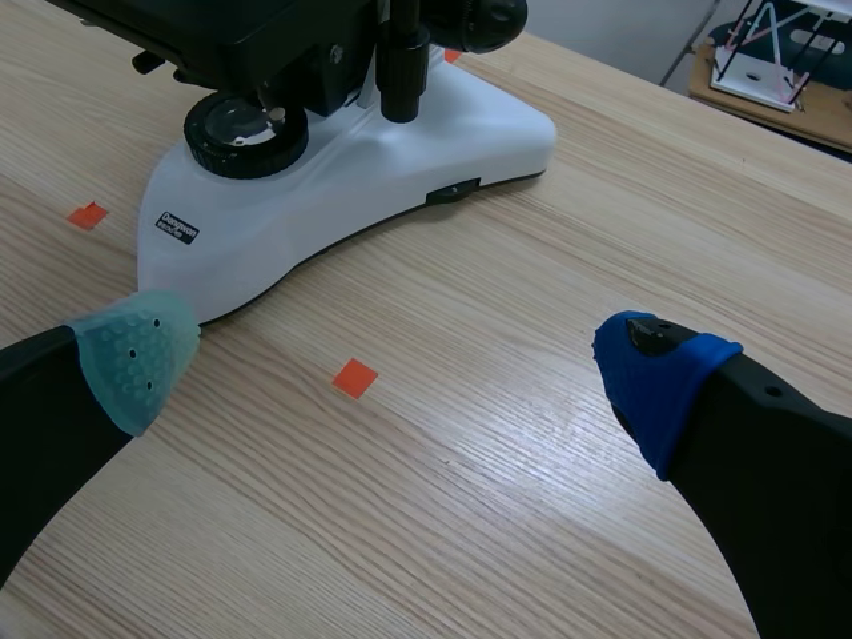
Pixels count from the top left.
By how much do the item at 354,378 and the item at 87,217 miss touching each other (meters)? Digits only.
0.195
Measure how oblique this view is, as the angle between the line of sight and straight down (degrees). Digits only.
30
